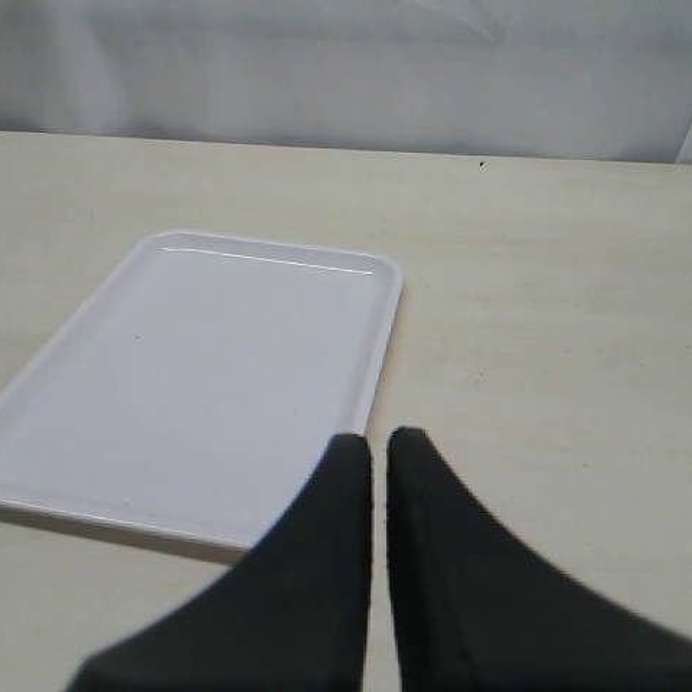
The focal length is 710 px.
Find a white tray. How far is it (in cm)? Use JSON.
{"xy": [180, 410], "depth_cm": 39.3}
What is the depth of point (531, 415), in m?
0.393
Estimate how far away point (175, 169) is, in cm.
64.9
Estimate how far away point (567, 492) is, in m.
0.350
